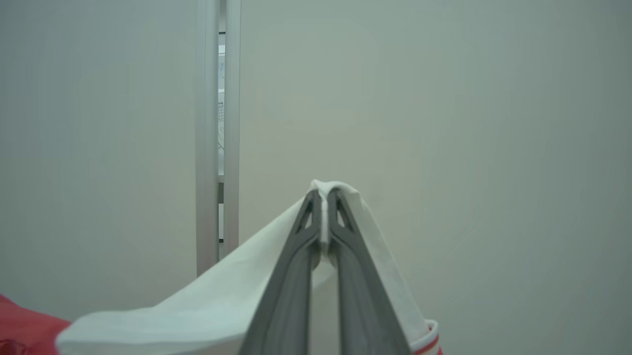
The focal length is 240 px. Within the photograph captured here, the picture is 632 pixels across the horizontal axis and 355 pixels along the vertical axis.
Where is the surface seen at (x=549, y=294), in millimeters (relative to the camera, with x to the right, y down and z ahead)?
(447, 224, 447)

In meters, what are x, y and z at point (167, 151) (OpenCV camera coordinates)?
(-0.291, -0.050, 0.473)

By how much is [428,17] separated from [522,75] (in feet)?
0.701

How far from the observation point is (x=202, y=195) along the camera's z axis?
1.545ft

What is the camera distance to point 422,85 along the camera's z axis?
0.463m

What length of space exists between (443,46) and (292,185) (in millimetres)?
397

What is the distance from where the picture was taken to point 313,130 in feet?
1.537

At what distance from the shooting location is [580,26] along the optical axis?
450 mm

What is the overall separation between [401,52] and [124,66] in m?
0.550

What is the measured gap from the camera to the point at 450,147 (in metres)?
0.461

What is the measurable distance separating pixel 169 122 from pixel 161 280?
1.014ft

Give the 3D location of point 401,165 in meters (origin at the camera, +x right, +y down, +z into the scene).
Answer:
(0.162, -0.022, 0.462)

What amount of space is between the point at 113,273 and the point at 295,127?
1.517ft

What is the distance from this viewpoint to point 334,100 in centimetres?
46.8

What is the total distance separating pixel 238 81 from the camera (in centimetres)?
47.0

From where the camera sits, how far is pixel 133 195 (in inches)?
18.55

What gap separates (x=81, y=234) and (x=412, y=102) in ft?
2.312

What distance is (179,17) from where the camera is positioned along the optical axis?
0.477m
